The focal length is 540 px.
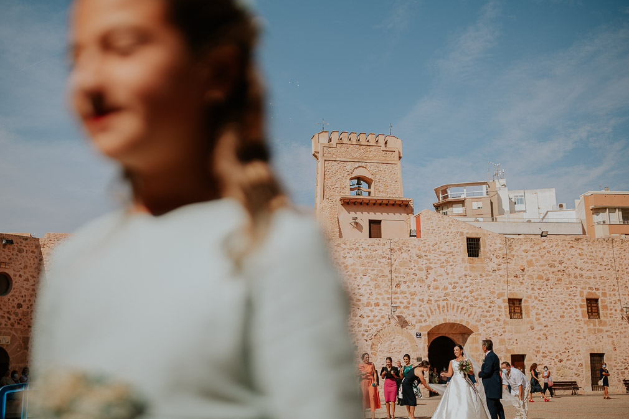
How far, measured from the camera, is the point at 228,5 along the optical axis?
67cm

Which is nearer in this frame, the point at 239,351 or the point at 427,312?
the point at 239,351

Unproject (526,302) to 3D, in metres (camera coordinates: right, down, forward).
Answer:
(6.87, 3.03, 17.84)

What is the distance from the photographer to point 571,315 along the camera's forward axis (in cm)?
1780

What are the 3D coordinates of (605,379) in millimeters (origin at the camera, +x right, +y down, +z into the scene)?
(8317, 4859, 15839)

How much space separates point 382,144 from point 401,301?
11839mm

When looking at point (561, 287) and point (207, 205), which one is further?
point (561, 287)

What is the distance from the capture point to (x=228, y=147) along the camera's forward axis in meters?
0.65

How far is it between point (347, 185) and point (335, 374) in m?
26.0

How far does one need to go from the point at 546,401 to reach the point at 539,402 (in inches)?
9.5

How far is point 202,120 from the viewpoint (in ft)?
2.18

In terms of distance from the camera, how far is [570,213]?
37.0 metres

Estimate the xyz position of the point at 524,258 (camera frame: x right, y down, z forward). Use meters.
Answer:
(6.91, 1.60, 18.12)

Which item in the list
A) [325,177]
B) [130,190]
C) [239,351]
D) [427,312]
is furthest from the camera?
[325,177]

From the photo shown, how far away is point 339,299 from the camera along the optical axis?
0.55m

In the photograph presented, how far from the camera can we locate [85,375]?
0.57 m

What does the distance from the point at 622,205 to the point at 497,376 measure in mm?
30809

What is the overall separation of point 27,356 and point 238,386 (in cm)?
1873

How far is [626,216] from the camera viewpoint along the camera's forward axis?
35.3m

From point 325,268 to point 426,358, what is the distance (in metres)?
17.4

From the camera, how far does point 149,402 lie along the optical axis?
21.9 inches

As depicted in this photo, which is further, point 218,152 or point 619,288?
point 619,288

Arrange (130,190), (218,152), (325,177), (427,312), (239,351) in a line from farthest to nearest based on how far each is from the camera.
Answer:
(325,177) > (427,312) > (130,190) > (218,152) > (239,351)
